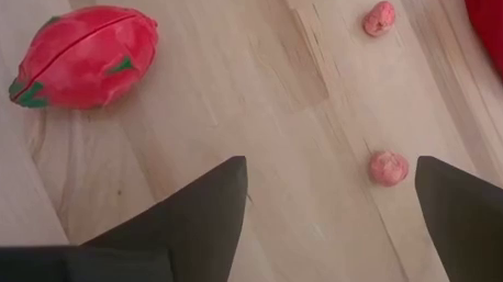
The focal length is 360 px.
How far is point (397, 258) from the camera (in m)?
0.274
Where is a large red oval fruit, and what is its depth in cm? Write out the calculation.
Position in the image: (90, 54)
Edge pixels: (83, 9), (83, 108)
Size in pixels = 108 - 9 = 99 px
Actual size ≈ 4.9 cm
Depth = focal length · actual size / size in pixels = 360 · 4.9 / 99 = 17.8 cm
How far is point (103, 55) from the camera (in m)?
0.170
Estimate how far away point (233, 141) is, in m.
0.236
